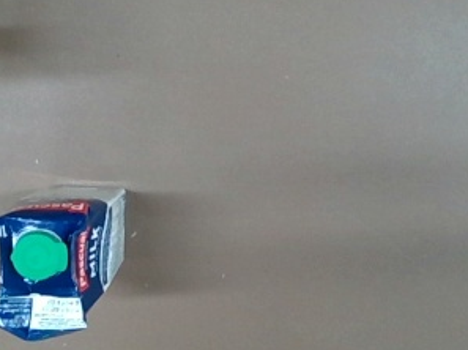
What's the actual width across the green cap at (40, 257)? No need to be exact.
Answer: about 0.04 m
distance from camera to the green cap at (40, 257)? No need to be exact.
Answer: about 0.39 m
